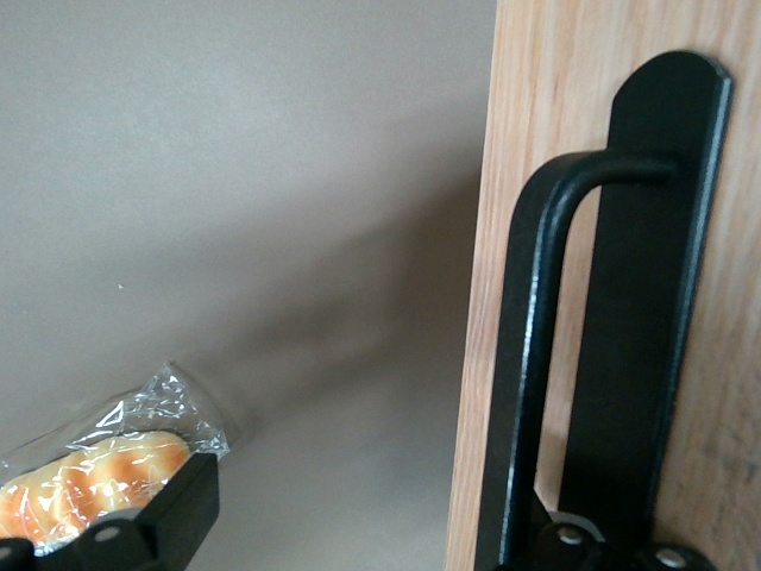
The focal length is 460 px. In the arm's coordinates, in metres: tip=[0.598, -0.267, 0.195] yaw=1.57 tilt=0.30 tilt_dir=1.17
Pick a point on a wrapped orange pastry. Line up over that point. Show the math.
Wrapped orange pastry: pixel (89, 465)
Spot straight below the gripper: (295, 295)
Offset right in the picture ≈ -0.147 m
Offset up in the picture ≈ -0.103 m
Picture right, in the arm's axes = (cos(yaw), sin(yaw)) = (cos(1.57), sin(1.57)) = (0.001, 1.000)
Picture up, in the arm's axes = (-sin(yaw), cos(yaw)) = (-1.000, 0.001)
Move = offset right × picture right + offset up × picture up = -0.147 × (0.001, 1.000) + (-0.103) × (-1.000, 0.001) = (0.103, -0.147) m
New position = tip + move = (0.598, -0.267) + (0.103, -0.147) = (0.701, -0.414) m
Length of the move = √(0.103² + (-0.147)²) = 0.179 m
Lined up before moving (within 0.02 m)? 0.179 ≥ 0.02, so no
